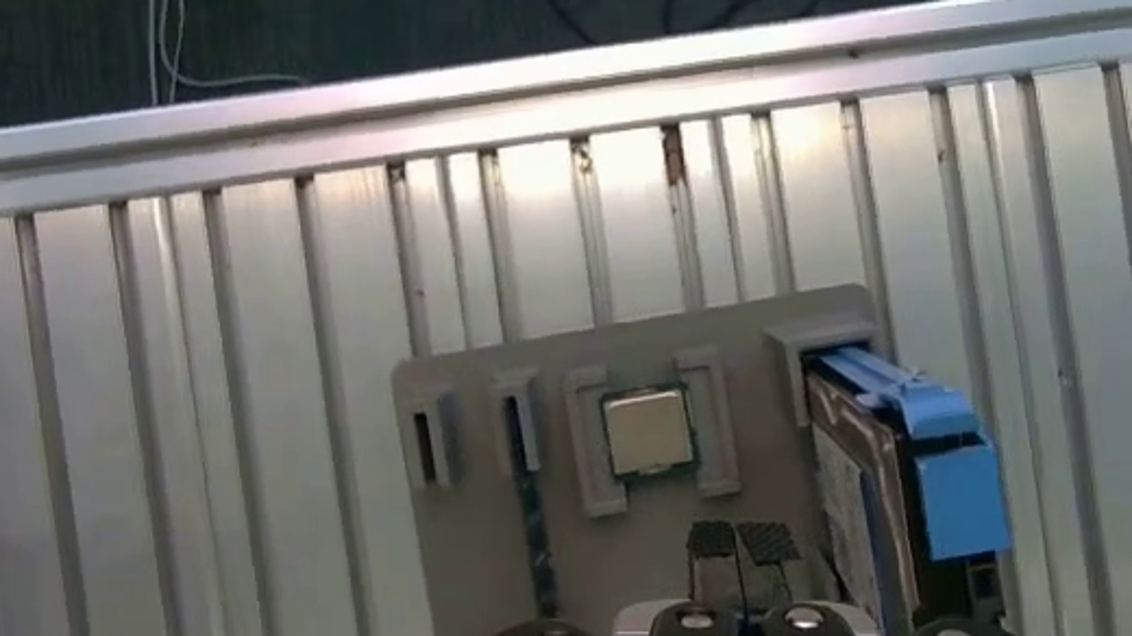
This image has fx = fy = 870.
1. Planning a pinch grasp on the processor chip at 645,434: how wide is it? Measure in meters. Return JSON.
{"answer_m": 0.033}
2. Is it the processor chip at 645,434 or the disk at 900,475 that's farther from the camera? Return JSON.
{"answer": "processor chip"}
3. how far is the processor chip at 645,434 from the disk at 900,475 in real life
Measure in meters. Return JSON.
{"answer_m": 0.151}
